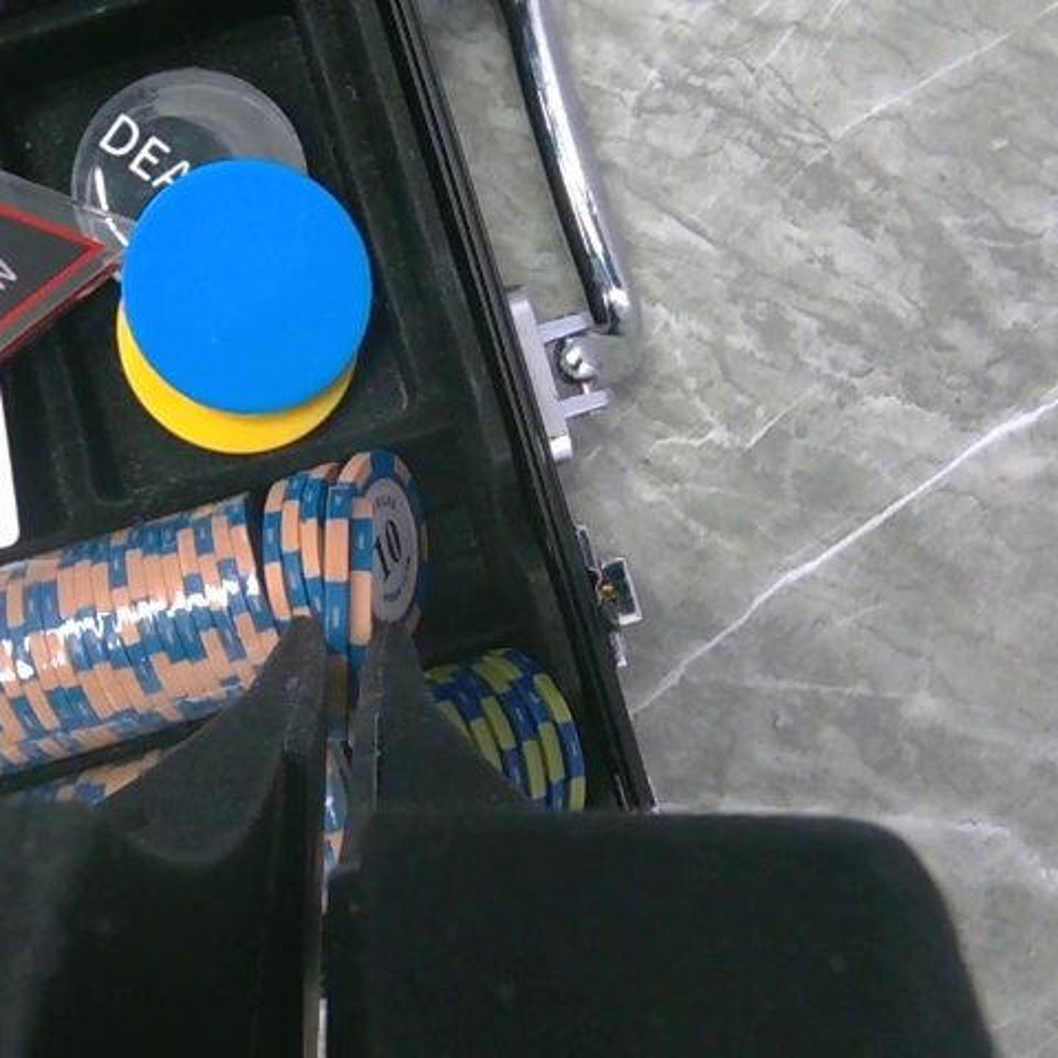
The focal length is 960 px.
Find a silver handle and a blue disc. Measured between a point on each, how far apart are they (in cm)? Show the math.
Silver handle: pixel (554, 111), depth ~ 20.4 cm
Blue disc: pixel (250, 258), depth ~ 18.9 cm
Gap across the image ~ 7.2 cm
Depth gap = 20.4 - 18.9 = 1.5 cm
Distance = sqrt(gap across the image**2 + depth gap**2) = sqrt(7.2**2 + 1.5**2) = 7.4 cm
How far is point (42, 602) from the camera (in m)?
0.172
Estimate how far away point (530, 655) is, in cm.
18.2
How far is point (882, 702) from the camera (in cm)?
21.8
